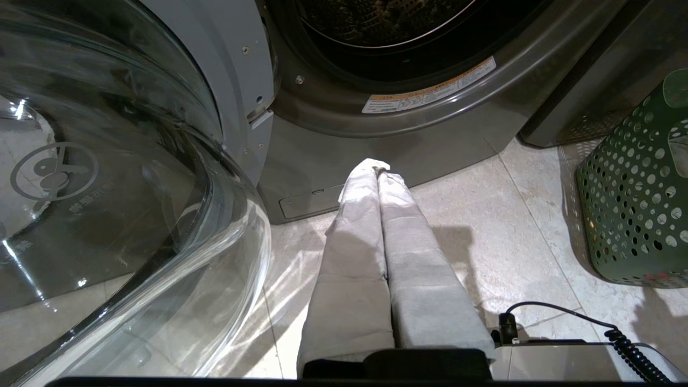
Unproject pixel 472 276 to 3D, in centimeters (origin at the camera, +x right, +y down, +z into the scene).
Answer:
(30.4, 18.8, 81.2)

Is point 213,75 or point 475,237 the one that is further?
point 475,237

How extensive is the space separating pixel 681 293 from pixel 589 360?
1.640 ft

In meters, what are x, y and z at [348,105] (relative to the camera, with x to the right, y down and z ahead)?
(0.010, -0.147, 0.568)

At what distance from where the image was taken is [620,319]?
2.534 feet

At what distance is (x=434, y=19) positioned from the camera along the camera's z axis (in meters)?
0.624

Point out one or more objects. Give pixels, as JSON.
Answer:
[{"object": "open door", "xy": [107, 188]}, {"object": "coiled cable", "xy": [620, 339]}]

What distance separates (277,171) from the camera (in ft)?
2.063

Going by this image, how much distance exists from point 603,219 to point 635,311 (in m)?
0.220

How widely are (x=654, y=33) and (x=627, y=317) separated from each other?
23.16 inches

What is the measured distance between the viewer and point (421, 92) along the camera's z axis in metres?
0.602

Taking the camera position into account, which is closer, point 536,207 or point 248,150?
point 248,150

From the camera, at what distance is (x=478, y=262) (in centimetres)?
82.8

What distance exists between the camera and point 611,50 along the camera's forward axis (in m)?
0.648

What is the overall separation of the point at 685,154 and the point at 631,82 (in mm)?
225

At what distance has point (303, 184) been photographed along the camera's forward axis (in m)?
0.696

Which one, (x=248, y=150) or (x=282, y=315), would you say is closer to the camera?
(x=248, y=150)

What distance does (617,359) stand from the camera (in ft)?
1.668
